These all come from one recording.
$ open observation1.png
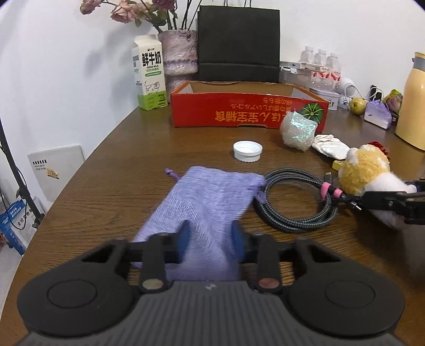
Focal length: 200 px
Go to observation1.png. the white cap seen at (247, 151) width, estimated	40 mm
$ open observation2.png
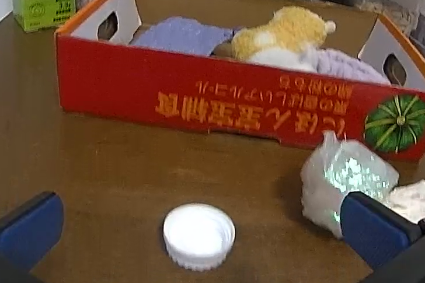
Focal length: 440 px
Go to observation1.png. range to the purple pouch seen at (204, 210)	169 mm
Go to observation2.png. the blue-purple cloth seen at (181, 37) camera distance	447 mm
